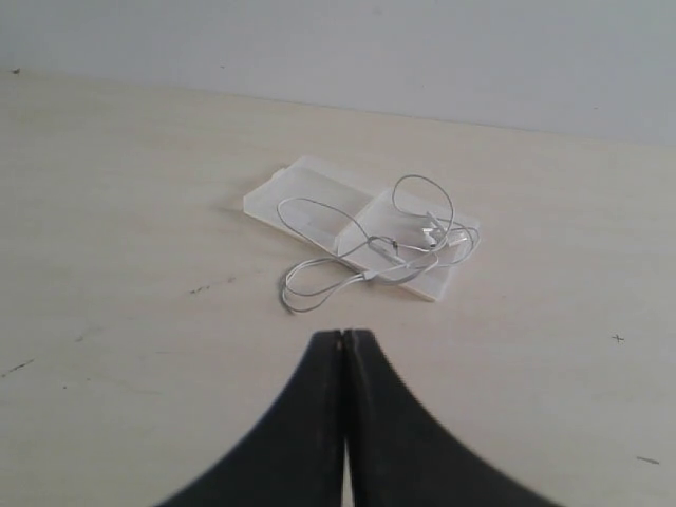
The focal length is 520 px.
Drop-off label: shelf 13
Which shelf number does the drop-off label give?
Shelf 13
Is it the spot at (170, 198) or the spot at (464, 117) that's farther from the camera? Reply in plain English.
Seen from the camera, of the spot at (170, 198) and the spot at (464, 117) the further one is the spot at (464, 117).
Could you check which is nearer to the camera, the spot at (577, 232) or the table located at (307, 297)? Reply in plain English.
Between the spot at (577, 232) and the table located at (307, 297), the one more in the foreground is the table located at (307, 297).
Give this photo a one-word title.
Tangled
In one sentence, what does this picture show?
A robot's dark gripper points toward a light wooden surface where a shallow translucent plastic case lies with a thin pale cable tangled over it.
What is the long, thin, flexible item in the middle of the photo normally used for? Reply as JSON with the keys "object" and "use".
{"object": "cable", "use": "carrying power or signals between devices"}
